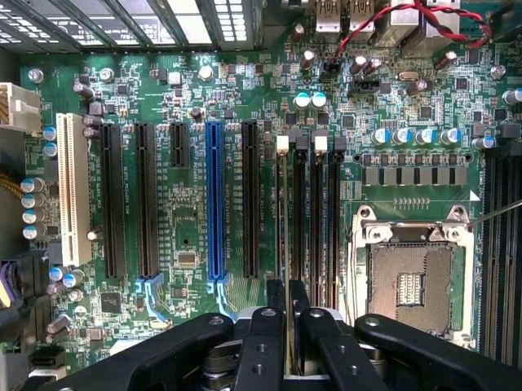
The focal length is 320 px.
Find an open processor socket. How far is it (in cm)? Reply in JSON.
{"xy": [413, 277], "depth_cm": 19.3}
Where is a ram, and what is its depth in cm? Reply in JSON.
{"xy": [282, 220], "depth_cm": 19.1}
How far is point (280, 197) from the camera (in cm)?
19.1
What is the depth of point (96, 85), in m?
0.189
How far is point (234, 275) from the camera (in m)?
0.195
